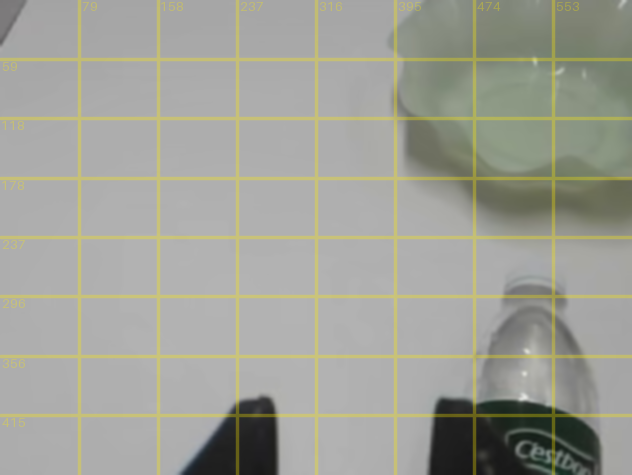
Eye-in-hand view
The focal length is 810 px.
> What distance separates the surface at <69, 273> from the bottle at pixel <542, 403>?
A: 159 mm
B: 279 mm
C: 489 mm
B
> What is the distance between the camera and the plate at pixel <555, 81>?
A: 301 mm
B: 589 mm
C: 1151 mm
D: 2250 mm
B
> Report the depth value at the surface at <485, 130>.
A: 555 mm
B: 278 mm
A
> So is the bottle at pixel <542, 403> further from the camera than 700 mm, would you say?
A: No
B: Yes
A
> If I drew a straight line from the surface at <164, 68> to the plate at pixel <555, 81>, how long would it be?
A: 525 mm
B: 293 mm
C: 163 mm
B
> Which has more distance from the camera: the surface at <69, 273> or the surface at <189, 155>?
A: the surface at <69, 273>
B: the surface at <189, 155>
B
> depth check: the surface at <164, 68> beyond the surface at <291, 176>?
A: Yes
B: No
A
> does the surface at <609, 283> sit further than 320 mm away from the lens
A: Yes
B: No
A
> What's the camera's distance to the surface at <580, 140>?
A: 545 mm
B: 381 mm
A
